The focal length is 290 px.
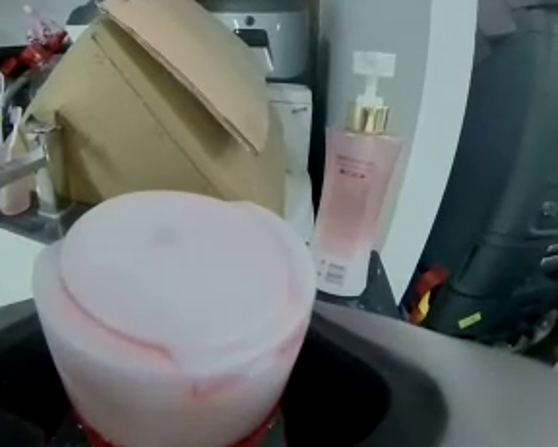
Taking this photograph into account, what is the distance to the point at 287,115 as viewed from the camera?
0.93 m

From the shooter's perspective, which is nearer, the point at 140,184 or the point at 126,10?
the point at 126,10

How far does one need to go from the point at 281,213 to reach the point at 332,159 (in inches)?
10.33

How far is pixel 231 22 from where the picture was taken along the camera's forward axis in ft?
3.50

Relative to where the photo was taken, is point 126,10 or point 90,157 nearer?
point 126,10

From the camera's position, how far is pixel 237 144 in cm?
43.1

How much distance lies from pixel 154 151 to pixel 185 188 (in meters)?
0.07

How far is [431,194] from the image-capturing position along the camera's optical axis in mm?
629

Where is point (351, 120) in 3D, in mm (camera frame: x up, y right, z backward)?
(94, 72, -275)

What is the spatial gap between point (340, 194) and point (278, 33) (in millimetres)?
1128

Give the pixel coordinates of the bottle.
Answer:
[175,324]

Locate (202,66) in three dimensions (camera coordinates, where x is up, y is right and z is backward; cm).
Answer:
(19.7, -8.9, -32.4)

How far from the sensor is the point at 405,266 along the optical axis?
731 mm

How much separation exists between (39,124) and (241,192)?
325 mm

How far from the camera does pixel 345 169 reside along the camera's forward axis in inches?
11.38

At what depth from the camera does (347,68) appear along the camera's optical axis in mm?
1067

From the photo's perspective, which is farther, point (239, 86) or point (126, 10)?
point (239, 86)

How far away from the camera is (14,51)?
44.6cm
